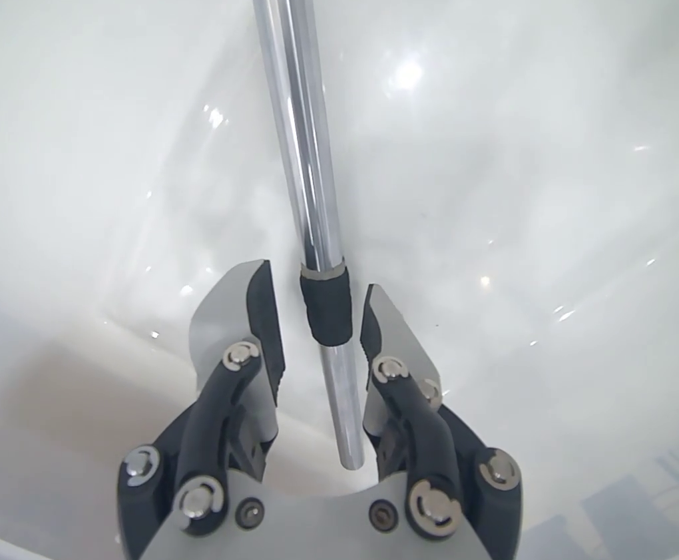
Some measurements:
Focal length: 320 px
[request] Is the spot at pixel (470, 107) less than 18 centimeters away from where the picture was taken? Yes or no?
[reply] yes
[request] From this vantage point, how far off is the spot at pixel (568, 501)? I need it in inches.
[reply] 10 inches
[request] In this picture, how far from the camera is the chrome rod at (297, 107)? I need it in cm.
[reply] 9 centimeters
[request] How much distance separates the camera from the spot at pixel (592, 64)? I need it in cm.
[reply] 10 centimeters
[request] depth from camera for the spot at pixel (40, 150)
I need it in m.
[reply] 0.10 meters
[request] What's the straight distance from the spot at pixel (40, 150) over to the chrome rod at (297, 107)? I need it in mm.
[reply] 94 millimeters
